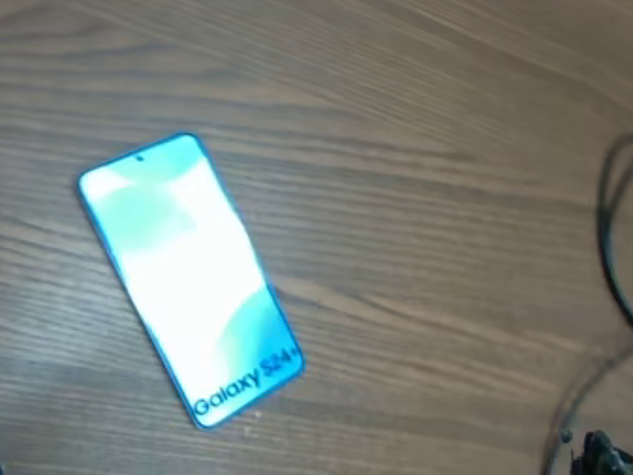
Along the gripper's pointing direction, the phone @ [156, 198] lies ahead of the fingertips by 25.2 centimetres.
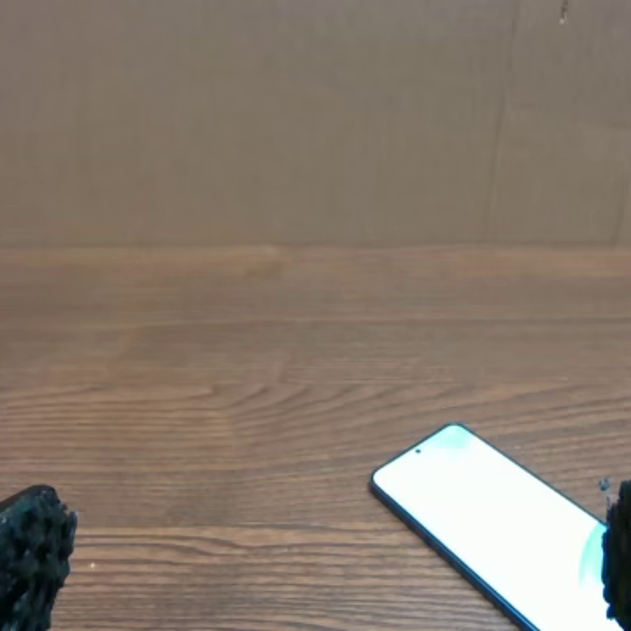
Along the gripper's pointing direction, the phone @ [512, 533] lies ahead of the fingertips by 14.0 centimetres.
